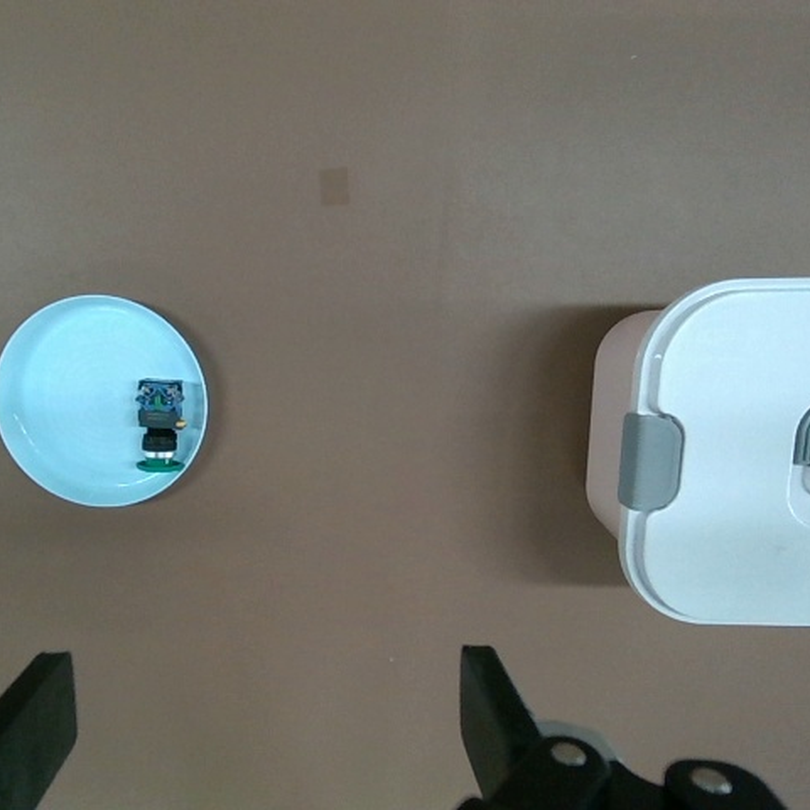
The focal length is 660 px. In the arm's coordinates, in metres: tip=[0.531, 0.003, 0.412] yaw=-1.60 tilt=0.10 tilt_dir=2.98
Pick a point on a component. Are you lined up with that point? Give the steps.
Component: pixel (161, 419)
Where the gripper would land: (306, 396)
Gap right in the image ≈ -0.122 m
Gap up in the image ≈ -0.012 m
Image right, in the arm's axes = (cos(yaw), sin(yaw)) = (cos(-1.60), sin(-1.60)) = (-0.029, -1.000)
Image up, in the arm's axes = (-sin(yaw), cos(yaw)) = (1.000, -0.029)
Move = gap right × image right + gap up × image up = -0.122 × (-0.029, -1.000) + (-0.012) × (1.000, -0.029) = (-0.008, 0.122) m
New position = tip + move = (0.531, 0.003) + (-0.008, 0.122) = (0.523, 0.125) m
Distance to move = √((-0.008)² + 0.122²) = 0.122 m
Lined up (within 0.02 m)? 0.122 ≥ 0.02, so no
